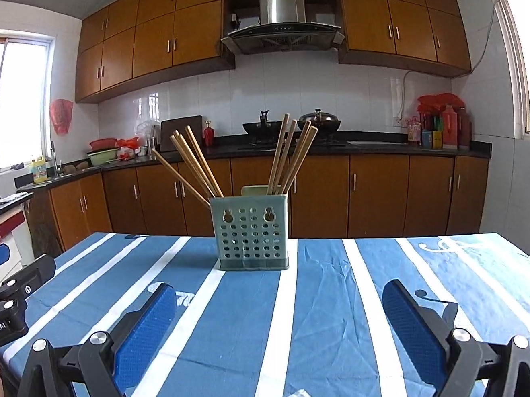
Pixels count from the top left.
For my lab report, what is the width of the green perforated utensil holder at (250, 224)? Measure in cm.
12.5 cm wide.

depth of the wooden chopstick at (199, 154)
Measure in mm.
About 360 mm.

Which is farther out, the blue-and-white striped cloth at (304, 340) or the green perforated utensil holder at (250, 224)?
The green perforated utensil holder is more distant.

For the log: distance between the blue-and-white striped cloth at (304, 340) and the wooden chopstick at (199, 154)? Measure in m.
It comes to 0.303 m.

